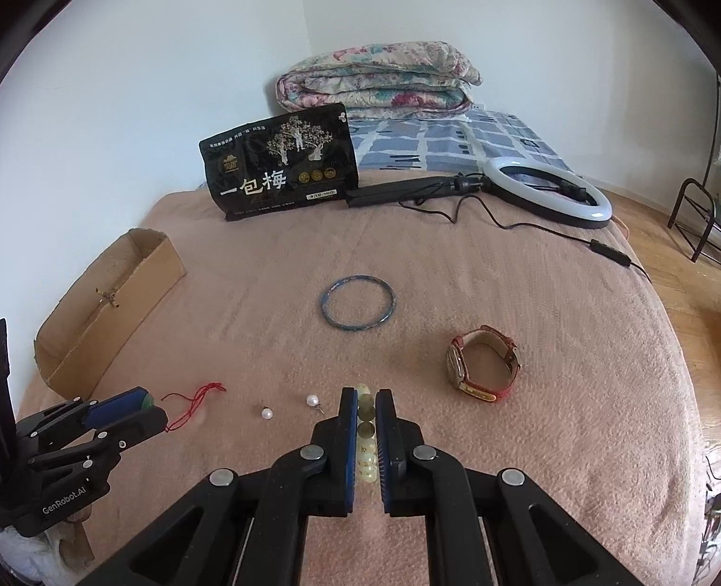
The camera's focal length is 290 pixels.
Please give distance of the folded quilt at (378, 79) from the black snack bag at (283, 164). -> Approximately 29.1 in
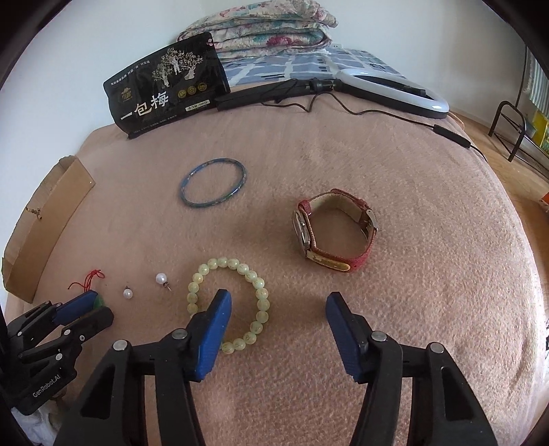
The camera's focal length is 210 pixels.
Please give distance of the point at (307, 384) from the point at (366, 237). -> Approximately 4.2 in
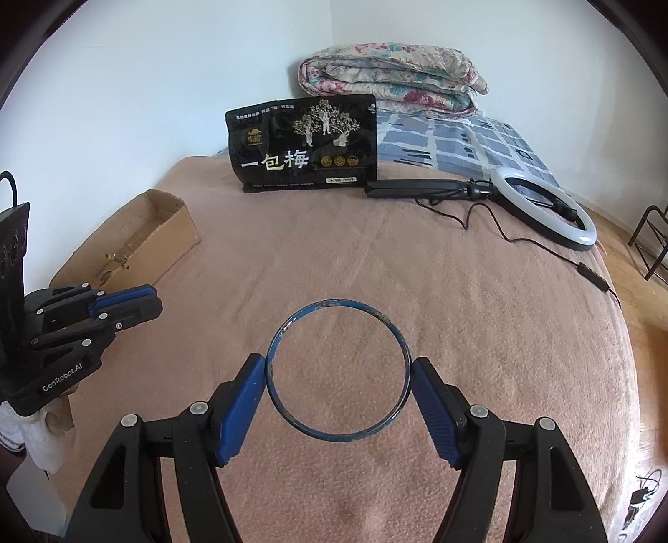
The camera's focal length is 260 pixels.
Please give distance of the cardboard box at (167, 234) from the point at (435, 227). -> Approximately 13.6 in
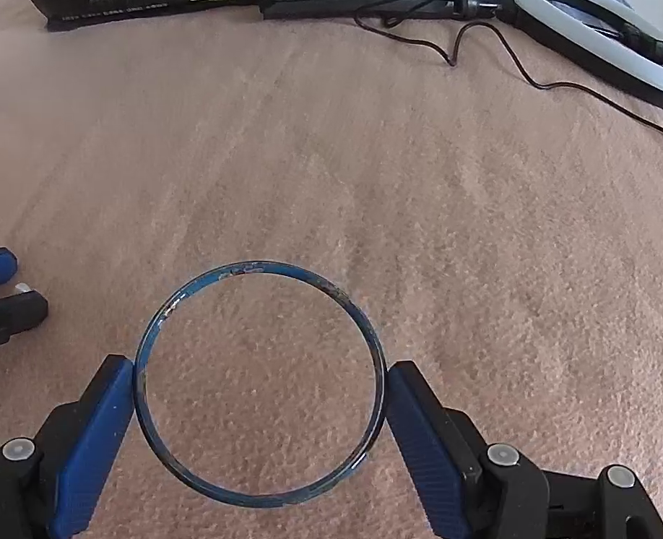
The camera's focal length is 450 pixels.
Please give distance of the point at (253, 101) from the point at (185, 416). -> Approximately 7.3 in
